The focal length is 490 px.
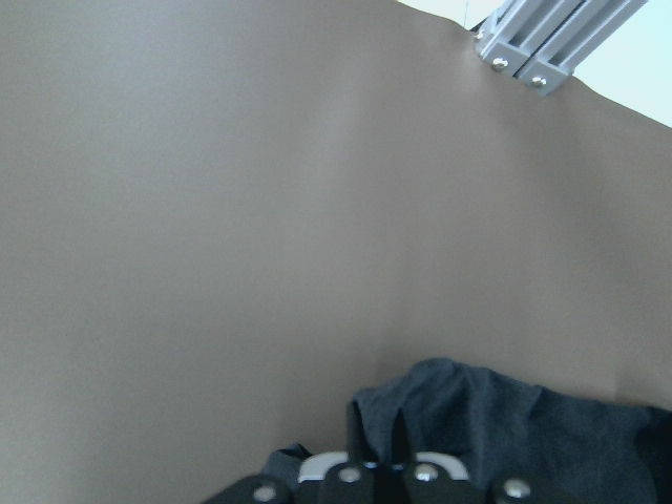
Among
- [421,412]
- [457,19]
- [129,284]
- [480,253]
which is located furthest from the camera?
[457,19]

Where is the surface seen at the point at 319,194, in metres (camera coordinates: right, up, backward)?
(-0.009, 0.031, -0.257)

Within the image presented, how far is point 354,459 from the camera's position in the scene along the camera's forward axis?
11.9 cm

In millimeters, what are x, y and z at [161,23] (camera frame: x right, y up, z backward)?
(-99, 130, -275)

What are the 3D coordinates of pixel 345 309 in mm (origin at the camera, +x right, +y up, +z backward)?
(5, -26, -236)

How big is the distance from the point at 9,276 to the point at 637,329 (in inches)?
13.02

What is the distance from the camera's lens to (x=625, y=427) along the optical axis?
0.805 feet

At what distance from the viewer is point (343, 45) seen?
311mm

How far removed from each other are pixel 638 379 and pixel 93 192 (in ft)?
1.00

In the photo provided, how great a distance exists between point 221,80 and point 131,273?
0.404ft

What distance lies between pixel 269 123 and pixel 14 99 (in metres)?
0.12

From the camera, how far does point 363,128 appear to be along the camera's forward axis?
289 mm

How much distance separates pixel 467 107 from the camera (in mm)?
325

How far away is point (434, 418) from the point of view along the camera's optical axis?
7.58 inches

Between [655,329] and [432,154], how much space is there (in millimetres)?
175

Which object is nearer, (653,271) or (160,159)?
(160,159)

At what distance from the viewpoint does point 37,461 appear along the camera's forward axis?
17.4 centimetres

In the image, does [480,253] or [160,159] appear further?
[480,253]

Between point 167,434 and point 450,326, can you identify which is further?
point 450,326

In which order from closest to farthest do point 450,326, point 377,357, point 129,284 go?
point 129,284 → point 377,357 → point 450,326

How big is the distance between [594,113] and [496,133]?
99 millimetres

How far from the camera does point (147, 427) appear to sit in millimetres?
190

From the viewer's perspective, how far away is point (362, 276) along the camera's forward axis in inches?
9.67
